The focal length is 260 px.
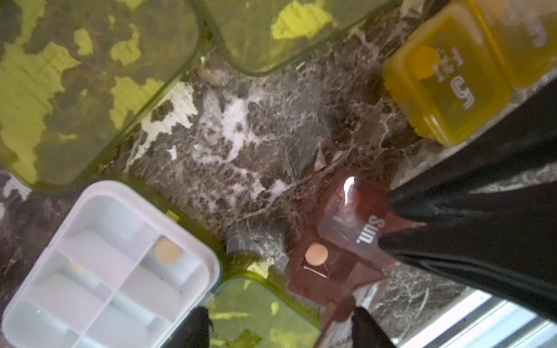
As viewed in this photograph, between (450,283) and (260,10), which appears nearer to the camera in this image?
(260,10)

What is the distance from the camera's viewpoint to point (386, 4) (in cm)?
10.3

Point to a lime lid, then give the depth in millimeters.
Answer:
(263,347), 143 millimeters

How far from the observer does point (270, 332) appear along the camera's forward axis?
0.140 m

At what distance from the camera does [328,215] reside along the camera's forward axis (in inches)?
4.05

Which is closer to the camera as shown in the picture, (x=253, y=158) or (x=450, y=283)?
(x=253, y=158)

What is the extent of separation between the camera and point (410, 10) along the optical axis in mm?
106

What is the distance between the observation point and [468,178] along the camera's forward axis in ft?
0.222

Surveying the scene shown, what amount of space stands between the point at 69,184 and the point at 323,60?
4.83 inches

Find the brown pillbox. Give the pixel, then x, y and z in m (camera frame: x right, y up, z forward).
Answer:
(318, 263), at (0.017, -0.036, 0.108)

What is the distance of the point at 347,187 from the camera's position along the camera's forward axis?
0.329 feet

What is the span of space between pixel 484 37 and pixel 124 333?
181 millimetres

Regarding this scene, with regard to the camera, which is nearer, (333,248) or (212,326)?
(333,248)

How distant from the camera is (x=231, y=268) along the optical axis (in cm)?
13.1

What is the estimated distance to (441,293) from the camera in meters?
0.141

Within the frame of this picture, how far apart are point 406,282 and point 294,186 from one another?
0.264 feet

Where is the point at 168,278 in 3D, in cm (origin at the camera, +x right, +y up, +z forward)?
(-5.5, -4.9, 12.7)

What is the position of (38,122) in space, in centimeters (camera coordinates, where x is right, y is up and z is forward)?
(-10.2, 2.0, 11.0)

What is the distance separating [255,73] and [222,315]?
0.378ft
